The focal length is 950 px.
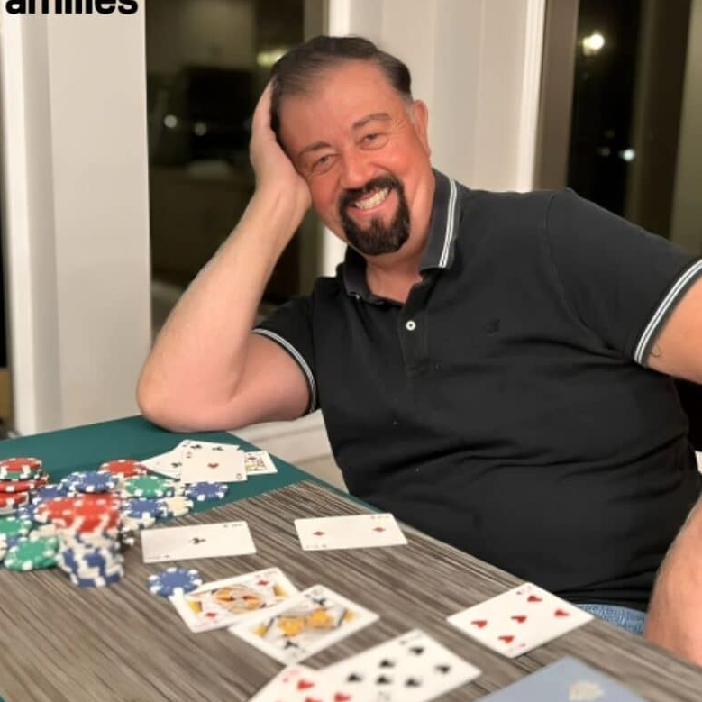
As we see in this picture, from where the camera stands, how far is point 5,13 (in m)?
2.07

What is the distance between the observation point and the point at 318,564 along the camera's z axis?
1065mm

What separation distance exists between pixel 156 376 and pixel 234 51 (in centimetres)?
139

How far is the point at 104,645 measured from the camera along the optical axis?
3.01 ft

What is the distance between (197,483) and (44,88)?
117 centimetres

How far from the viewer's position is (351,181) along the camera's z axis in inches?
58.7

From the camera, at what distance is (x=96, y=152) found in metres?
2.09

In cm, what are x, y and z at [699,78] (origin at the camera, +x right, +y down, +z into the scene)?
(98, -77, 262)

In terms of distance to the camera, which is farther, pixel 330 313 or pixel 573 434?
pixel 330 313

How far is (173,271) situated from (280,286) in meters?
0.45

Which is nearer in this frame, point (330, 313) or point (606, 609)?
point (606, 609)

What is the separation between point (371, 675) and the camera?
2.80 ft

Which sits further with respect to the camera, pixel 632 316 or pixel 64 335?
pixel 64 335

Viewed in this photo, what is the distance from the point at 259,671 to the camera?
87 cm

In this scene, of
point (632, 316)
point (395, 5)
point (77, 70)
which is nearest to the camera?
point (632, 316)

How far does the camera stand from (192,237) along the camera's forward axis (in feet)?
8.28

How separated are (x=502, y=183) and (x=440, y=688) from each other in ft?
7.33

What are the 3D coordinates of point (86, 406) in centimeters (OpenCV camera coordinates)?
(-60, 13, 220)

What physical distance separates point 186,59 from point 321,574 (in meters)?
1.79

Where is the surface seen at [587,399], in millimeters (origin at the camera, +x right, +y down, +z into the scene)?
(326, 67, 1311)

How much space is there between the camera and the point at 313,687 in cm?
81

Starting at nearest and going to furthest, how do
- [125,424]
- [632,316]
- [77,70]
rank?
1. [632,316]
2. [125,424]
3. [77,70]

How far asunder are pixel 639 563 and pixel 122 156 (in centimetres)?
143
